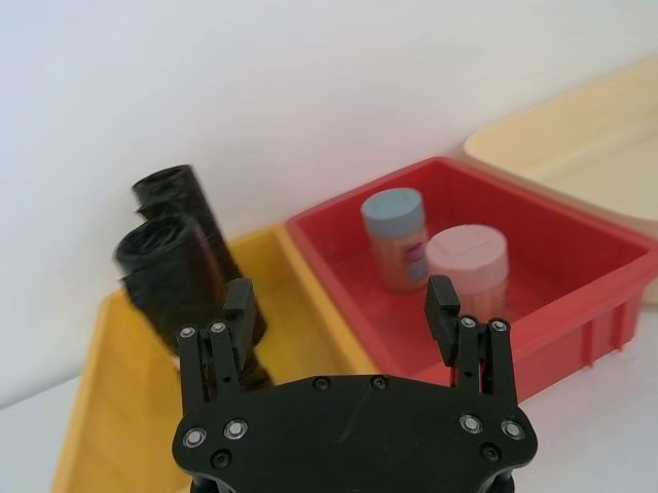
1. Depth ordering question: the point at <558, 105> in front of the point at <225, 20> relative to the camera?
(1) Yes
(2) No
2
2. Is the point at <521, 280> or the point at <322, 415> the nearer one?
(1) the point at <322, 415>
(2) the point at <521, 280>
1
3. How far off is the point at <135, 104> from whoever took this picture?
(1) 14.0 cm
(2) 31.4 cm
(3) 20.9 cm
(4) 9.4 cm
2
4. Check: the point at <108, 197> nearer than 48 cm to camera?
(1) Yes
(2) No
1
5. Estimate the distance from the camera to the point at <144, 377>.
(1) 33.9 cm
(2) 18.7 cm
1
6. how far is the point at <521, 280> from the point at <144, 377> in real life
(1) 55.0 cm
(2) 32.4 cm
2
